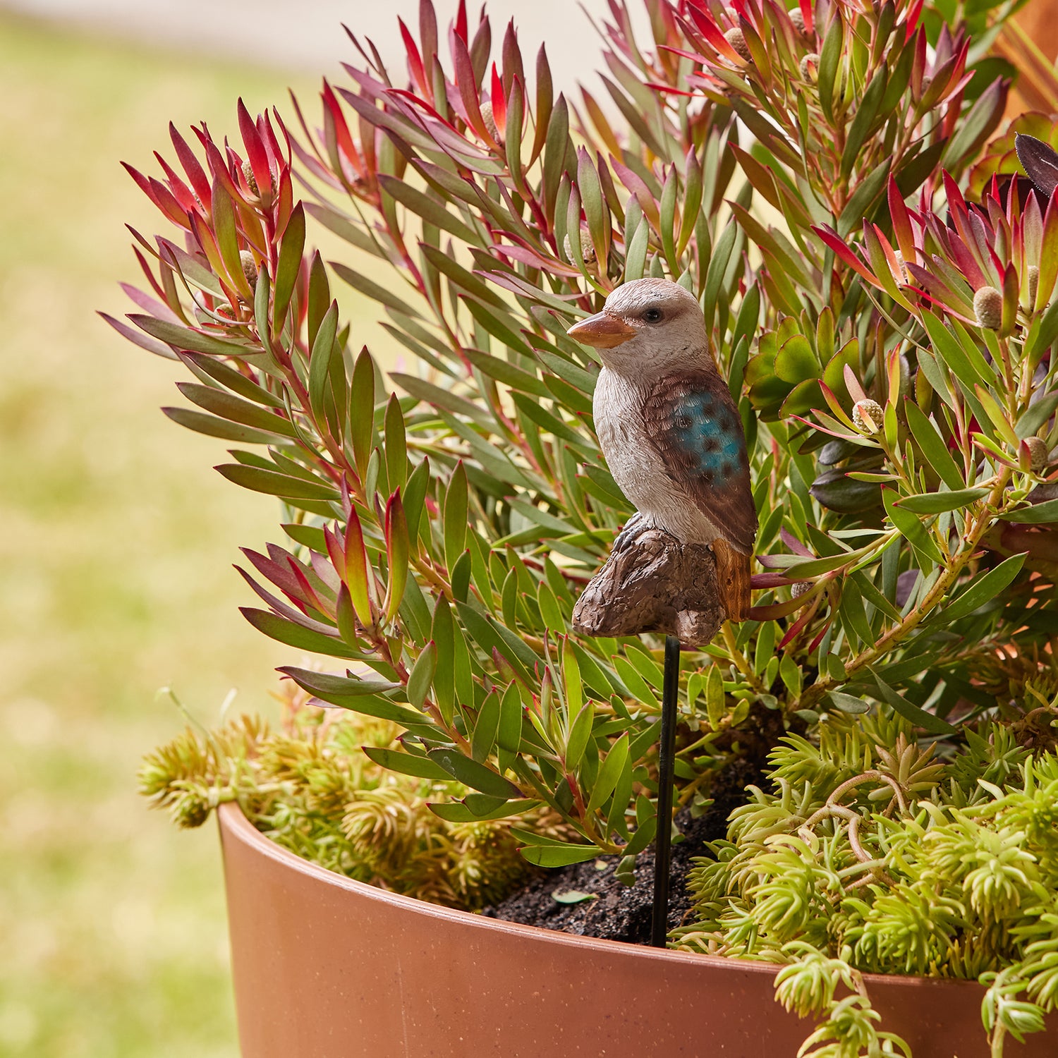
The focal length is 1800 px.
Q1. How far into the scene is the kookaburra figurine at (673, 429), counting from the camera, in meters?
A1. 0.598 m

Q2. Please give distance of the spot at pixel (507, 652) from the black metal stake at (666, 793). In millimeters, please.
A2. 75 mm

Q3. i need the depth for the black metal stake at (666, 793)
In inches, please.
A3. 24.3 in

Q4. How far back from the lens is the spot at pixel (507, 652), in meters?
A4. 0.640 m

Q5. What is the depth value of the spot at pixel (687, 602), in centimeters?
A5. 60.3 cm

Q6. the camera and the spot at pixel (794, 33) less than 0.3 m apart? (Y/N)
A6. N

